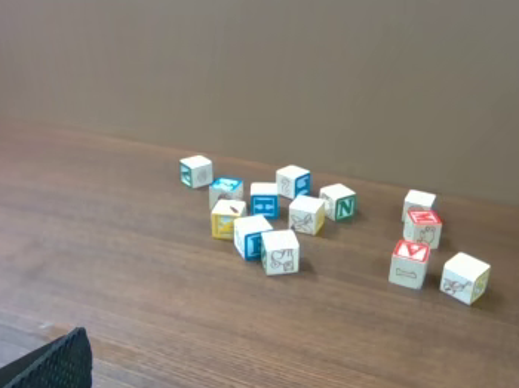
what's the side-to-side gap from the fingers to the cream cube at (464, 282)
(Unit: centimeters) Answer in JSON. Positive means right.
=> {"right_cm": 12.1}
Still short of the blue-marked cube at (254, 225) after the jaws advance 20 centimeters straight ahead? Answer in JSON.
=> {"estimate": true}
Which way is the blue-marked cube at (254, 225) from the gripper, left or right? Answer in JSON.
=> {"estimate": "left"}
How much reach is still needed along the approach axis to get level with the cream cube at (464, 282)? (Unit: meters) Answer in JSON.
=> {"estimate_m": 0.272}
